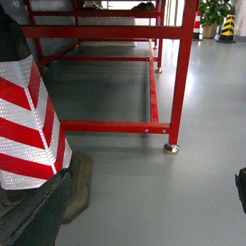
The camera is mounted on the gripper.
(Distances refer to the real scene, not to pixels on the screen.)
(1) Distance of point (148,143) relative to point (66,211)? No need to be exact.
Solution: Approximately 53 centimeters.
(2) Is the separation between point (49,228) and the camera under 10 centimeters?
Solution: Yes.
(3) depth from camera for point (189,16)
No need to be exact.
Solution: Approximately 69 centimeters.
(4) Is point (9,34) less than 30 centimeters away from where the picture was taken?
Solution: No.
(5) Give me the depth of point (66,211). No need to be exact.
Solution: Approximately 70 centimeters.
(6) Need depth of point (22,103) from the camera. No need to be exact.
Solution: Approximately 59 centimeters.
